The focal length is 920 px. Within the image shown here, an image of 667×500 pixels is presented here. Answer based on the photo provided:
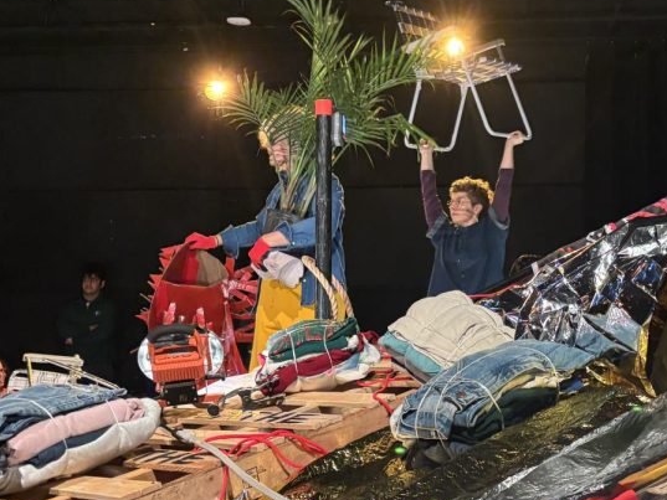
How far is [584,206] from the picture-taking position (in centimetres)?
802

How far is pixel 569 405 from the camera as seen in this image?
6.87 feet

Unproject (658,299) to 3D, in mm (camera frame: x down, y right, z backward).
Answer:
(144, 940, -2593)

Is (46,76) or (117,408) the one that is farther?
(46,76)

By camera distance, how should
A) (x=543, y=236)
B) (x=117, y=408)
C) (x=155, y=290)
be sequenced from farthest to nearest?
(x=543, y=236)
(x=155, y=290)
(x=117, y=408)

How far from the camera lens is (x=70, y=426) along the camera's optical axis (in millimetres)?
1875

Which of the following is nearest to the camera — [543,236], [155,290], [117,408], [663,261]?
[117,408]

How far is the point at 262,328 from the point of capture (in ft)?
12.7

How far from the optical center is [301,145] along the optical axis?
409 cm

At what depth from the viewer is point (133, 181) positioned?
8.52 meters

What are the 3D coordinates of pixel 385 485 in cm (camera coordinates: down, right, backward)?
(49, 11, -191)

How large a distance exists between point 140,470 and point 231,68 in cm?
689

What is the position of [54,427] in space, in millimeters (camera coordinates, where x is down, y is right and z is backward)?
(341, -532, -1846)

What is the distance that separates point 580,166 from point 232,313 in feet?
15.8

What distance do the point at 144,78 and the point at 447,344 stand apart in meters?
6.30

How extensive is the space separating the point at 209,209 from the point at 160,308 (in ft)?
15.5

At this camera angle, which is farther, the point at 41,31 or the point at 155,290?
the point at 41,31

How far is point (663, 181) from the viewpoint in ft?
26.2

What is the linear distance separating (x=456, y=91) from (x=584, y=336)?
579 centimetres

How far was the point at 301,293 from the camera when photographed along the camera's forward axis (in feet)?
12.4

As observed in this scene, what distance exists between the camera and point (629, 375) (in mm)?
2433

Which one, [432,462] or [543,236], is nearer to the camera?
[432,462]

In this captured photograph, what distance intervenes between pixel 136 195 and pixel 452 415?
684cm
